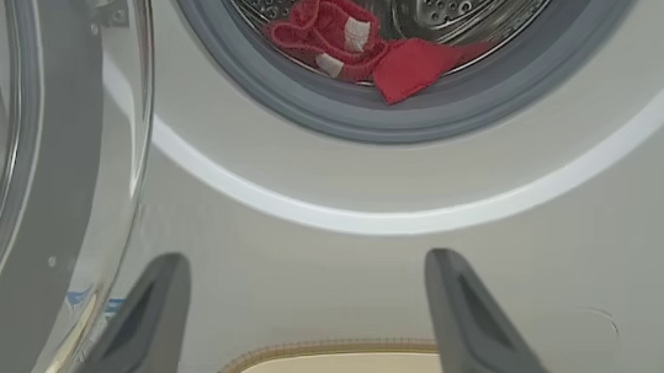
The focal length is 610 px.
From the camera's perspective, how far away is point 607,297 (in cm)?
53.5

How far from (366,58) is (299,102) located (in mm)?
87

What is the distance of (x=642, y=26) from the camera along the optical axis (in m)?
0.413

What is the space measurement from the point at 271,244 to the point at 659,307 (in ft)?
1.121

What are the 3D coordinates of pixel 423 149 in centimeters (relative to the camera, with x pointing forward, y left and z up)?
(47.0, -7.0, 2.8)

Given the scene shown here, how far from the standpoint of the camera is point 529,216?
1.577 ft

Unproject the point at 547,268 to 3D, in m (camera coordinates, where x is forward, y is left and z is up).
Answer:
(0.513, -0.177, -0.068)

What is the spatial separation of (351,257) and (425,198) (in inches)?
3.06

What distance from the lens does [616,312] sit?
1.786 ft

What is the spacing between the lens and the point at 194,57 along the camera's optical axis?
424 millimetres

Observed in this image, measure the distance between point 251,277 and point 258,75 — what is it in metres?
0.179

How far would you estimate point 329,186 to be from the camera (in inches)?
19.09

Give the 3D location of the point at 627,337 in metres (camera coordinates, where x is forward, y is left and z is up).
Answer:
(0.566, -0.267, -0.137)

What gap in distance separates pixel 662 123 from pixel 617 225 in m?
0.093

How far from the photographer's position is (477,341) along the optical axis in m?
0.079

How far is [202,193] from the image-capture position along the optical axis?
18.30 inches

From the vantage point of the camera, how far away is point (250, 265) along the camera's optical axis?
1.670ft

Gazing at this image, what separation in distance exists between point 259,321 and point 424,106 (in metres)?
0.245
